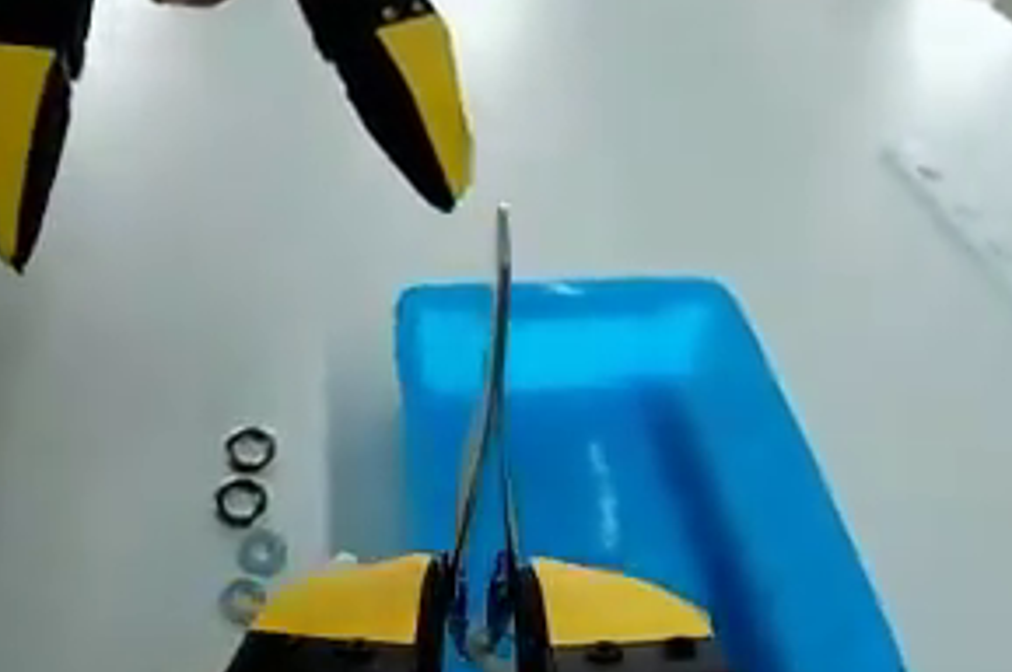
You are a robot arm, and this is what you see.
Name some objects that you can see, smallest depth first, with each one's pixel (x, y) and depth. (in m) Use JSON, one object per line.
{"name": "metal ring", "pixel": [243, 600], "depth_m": 0.199}
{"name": "metal ring", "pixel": [260, 551], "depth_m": 0.213}
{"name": "metal ring", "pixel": [239, 502], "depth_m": 0.225}
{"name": "metal ring", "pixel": [250, 449], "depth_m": 0.242}

